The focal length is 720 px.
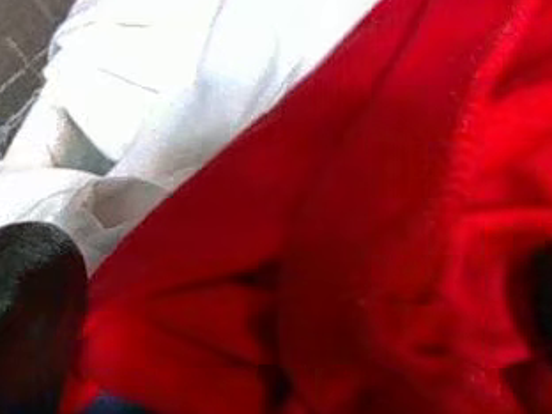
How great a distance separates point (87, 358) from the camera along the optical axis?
0.093 metres

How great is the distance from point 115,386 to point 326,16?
10.8 cm

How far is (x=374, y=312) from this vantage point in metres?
0.086

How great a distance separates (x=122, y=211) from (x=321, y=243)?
0.257 ft

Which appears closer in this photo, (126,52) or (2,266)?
(2,266)

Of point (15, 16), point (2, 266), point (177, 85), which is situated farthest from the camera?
point (15, 16)

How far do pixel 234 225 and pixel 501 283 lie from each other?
0.120ft

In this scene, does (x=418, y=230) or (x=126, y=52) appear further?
(x=126, y=52)

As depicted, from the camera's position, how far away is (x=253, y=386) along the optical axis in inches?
3.54

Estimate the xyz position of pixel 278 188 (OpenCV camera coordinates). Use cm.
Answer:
(0.0, -0.2, 9.6)

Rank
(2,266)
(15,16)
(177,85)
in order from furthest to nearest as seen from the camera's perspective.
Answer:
(15,16) → (177,85) → (2,266)

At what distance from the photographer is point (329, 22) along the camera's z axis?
16.7cm

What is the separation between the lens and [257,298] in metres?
0.092

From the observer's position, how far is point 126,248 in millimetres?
101

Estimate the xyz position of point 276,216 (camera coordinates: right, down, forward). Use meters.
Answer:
(0.000, 0.001, 0.094)

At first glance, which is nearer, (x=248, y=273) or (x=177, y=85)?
(x=248, y=273)

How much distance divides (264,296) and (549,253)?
38 mm

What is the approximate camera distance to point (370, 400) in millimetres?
82

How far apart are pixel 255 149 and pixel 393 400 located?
0.131 ft

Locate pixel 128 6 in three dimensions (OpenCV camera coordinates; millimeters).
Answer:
(-42, -57, 200)

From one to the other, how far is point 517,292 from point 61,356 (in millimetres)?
60

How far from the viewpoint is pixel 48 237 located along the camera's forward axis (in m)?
0.089

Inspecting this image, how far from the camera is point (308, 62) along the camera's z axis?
0.545 feet
